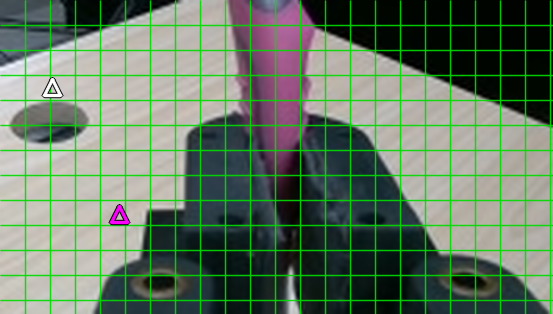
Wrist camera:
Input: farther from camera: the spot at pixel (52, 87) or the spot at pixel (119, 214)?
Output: spot at pixel (52, 87)
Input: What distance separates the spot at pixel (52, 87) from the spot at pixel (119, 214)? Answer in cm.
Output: 14.7
